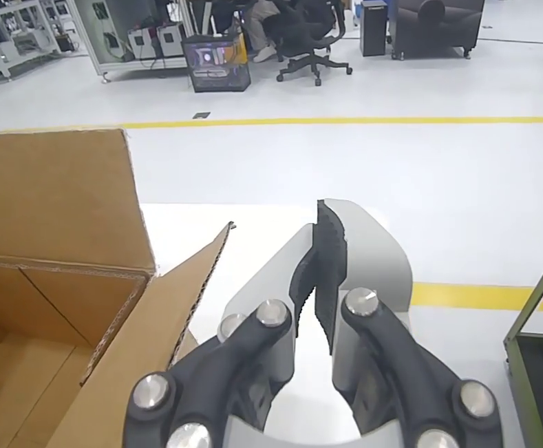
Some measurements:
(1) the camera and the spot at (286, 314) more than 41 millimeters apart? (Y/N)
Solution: Y.
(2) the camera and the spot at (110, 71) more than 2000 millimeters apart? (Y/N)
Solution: Y.
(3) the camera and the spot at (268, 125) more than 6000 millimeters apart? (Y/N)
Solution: N.
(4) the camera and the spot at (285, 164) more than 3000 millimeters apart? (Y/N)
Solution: N.
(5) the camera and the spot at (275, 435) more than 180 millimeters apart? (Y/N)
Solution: Y.
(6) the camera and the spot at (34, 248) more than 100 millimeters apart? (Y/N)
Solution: Y.
